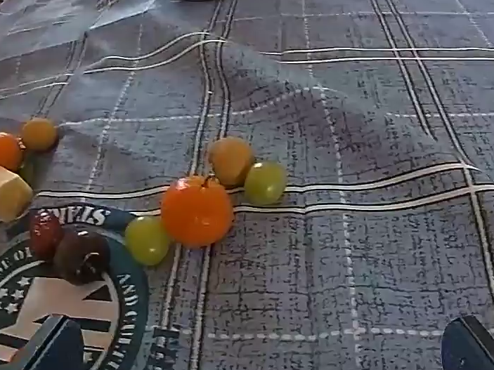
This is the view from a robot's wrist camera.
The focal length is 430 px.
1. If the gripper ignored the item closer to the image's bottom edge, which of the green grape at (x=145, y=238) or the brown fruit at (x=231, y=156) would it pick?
the brown fruit
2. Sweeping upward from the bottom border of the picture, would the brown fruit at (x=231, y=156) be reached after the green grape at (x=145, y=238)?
yes
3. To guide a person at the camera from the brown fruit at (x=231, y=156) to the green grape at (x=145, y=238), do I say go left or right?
left
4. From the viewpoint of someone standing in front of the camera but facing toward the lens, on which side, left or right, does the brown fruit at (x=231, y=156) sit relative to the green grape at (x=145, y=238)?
left
